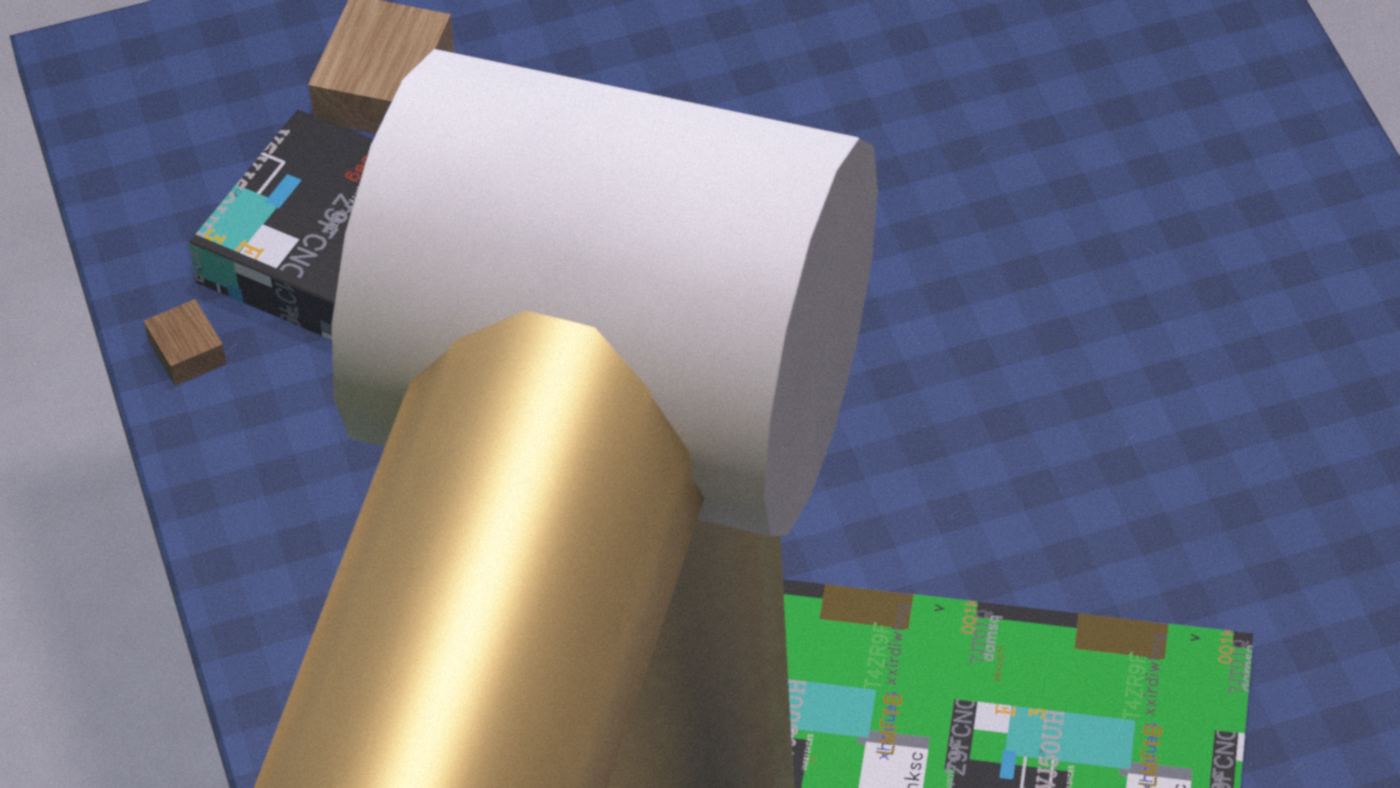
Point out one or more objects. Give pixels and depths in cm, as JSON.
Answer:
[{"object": "block", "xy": [373, 60], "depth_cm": 170.4}]

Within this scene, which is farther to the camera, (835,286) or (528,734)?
(835,286)

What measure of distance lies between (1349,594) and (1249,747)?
86 millimetres

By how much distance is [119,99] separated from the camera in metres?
1.73

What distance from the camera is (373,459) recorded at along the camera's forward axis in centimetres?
159.5

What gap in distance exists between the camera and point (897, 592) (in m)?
1.53

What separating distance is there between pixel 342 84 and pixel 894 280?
0.860ft

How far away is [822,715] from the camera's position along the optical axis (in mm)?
1494

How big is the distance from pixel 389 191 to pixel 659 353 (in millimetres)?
75

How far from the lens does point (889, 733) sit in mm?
1488

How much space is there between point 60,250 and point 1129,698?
3.969ft

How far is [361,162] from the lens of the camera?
1.66 metres

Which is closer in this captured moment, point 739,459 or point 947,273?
point 739,459

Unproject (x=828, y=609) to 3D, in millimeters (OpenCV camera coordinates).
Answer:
(51, 86, 1525)

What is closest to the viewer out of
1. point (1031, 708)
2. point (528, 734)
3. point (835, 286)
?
point (528, 734)

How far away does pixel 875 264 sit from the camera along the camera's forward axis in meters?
1.65

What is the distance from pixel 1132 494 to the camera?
1.57m

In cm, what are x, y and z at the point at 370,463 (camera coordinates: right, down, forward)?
(-13.7, 2.9, 159.4)
